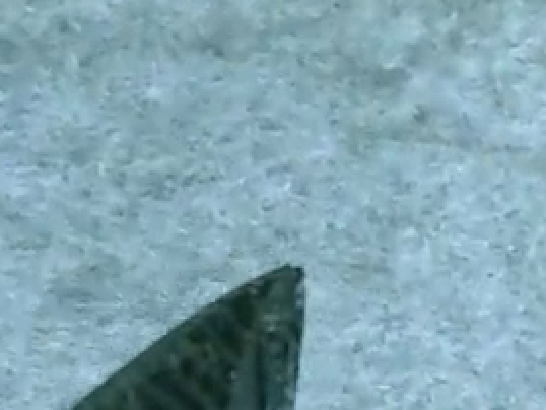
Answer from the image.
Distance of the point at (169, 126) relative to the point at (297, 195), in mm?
26 mm
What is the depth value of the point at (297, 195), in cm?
16.8 cm
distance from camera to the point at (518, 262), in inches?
6.8 in
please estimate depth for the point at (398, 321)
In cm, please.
17.2 cm
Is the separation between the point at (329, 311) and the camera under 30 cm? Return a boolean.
true
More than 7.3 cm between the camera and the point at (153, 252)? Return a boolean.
true
